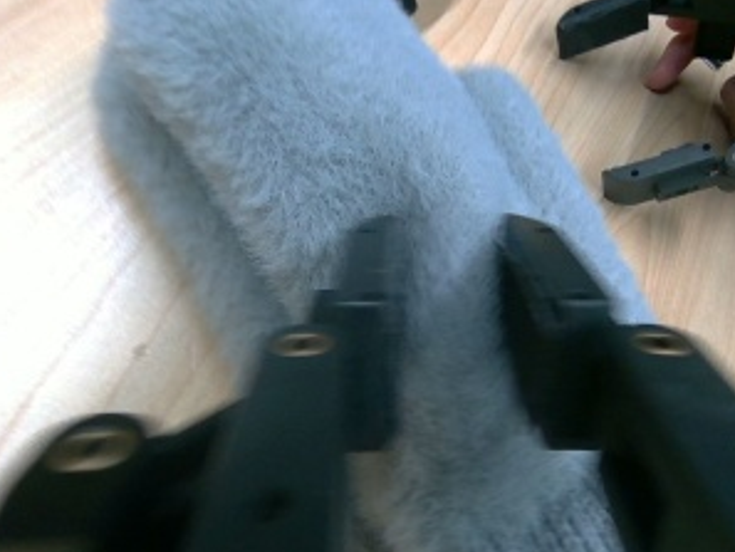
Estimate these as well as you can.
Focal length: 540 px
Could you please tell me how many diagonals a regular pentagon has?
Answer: A regular pentagon has five diagonals.
Please report the distance between the lens and the spot at x=592, y=439.
Answer: ~8.0 centimeters
Ranking the spot at x=731, y=397 and the spot at x=377, y=169 by distance from the camera, which comes out farther?
Answer: the spot at x=377, y=169
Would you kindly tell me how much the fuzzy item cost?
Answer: Sorry, I can't tell its price from the photo.
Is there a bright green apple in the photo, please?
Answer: No, there isn't.
Which is closer: the spot at x=392, y=18, the spot at x=384, y=154?
Answer: the spot at x=384, y=154
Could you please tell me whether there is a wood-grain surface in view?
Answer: Yes, there is.
